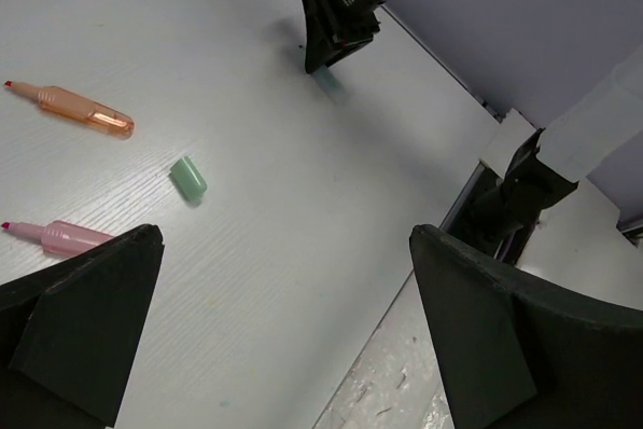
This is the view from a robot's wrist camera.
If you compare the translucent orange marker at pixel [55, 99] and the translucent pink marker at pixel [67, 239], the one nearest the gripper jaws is the translucent pink marker.
